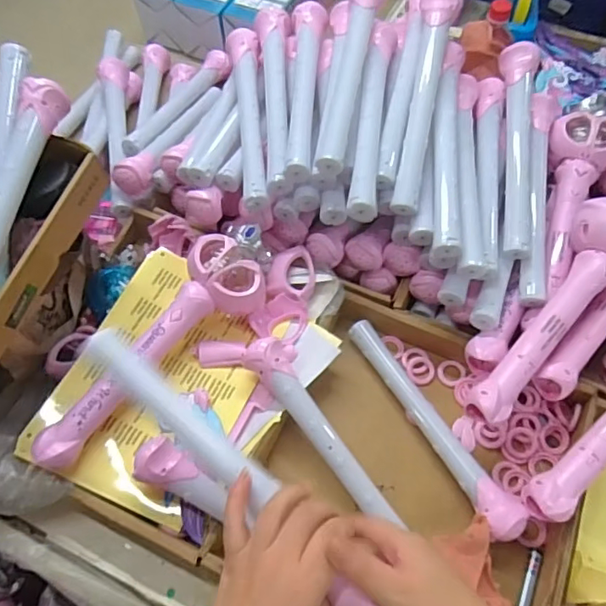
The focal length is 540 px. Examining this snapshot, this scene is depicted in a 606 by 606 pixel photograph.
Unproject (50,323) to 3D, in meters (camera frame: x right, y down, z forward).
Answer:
(-0.321, 0.026, 0.687)

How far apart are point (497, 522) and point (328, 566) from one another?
1.041 ft

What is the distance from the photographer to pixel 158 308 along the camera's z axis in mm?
716

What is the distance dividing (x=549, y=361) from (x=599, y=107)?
37.1cm

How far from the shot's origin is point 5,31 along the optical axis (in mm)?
1273

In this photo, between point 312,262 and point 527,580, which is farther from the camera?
point 312,262

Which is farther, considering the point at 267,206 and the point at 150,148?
the point at 150,148

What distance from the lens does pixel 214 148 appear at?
2.413 ft

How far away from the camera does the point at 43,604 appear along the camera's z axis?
0.660 metres

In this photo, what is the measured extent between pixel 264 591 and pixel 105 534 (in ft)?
1.241

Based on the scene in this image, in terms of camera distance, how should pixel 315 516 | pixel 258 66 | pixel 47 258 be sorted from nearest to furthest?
pixel 315 516 → pixel 47 258 → pixel 258 66

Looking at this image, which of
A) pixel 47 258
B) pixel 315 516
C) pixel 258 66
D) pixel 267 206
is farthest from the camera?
pixel 258 66

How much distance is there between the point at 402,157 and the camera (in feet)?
2.203

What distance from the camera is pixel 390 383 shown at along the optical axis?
0.702 metres

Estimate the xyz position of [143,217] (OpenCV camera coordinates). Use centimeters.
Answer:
(-23.9, -12.8, 81.2)

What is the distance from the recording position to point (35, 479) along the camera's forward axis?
594 millimetres

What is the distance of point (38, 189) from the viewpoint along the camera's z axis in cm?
59.0

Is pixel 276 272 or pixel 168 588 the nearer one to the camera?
pixel 168 588

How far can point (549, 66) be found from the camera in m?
0.949

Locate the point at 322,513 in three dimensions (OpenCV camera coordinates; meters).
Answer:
(0.014, 0.149, 0.382)

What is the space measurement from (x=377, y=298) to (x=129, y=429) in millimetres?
353

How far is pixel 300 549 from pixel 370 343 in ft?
1.301

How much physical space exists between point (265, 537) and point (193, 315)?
0.352m
